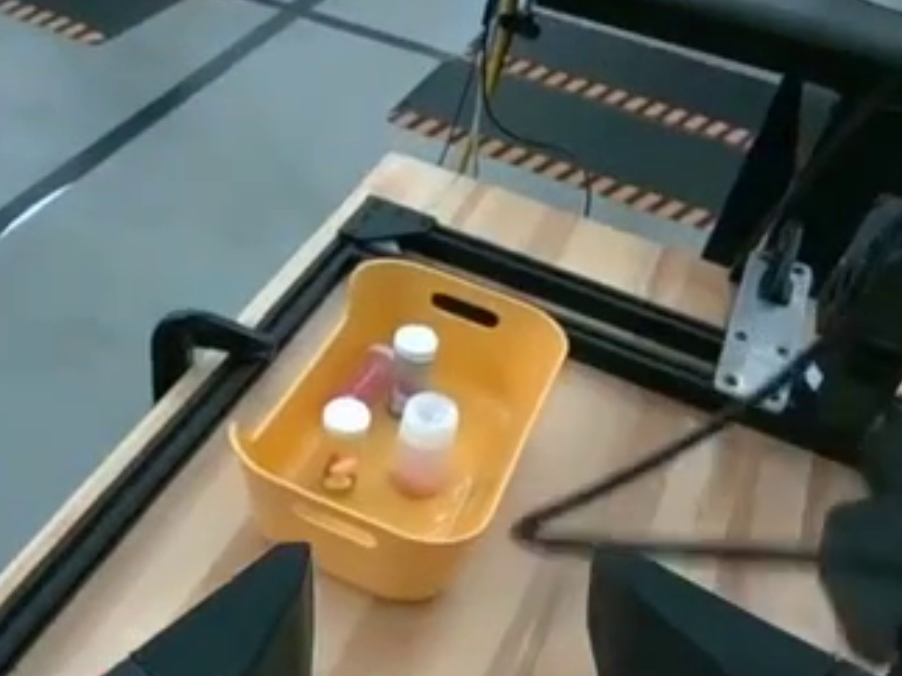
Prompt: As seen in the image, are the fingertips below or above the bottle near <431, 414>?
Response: Below

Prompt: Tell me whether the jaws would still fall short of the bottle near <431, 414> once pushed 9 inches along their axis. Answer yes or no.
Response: Yes

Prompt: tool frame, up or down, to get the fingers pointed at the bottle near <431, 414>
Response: Down

